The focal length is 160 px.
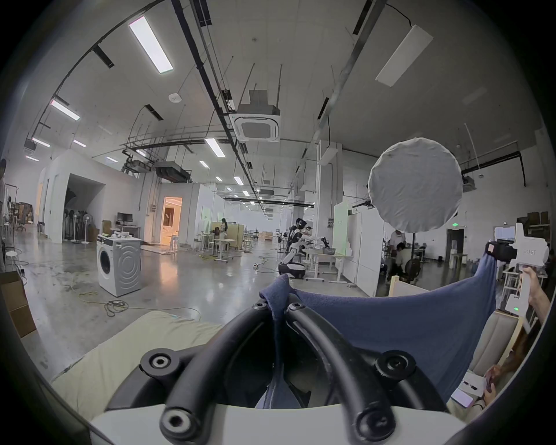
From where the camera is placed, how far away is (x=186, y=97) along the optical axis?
3.762 meters

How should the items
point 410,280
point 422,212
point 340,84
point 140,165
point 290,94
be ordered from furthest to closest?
1. point 140,165
2. point 290,94
3. point 410,280
4. point 340,84
5. point 422,212

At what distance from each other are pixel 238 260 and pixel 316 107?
230.77 inches

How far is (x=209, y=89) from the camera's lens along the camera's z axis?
2210mm

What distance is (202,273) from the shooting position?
3728mm

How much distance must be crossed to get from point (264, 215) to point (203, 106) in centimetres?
532.9

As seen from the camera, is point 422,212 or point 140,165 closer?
point 422,212

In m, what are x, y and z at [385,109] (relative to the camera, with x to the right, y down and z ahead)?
(3.367, -3.561, 3.647)

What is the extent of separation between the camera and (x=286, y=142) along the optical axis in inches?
261.78

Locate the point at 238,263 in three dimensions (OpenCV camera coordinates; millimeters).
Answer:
(-1311, 1343, 5258)

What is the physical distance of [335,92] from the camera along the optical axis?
8.928 ft

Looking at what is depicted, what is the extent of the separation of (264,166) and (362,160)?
4.903 m

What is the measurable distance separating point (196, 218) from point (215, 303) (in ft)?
17.149

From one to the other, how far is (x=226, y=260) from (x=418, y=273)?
221.18 inches

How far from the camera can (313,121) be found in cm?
513.6

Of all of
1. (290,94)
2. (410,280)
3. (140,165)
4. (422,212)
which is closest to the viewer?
(422,212)

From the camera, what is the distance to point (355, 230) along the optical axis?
381.8 cm

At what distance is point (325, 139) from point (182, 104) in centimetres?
558.0

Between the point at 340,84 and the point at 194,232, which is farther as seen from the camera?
the point at 194,232

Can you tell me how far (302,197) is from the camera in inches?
305.29

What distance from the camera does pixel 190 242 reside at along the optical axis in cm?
639.7

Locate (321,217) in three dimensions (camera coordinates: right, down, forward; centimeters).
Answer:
(160.3, -20.8, 607.2)

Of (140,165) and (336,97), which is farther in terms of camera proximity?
(140,165)
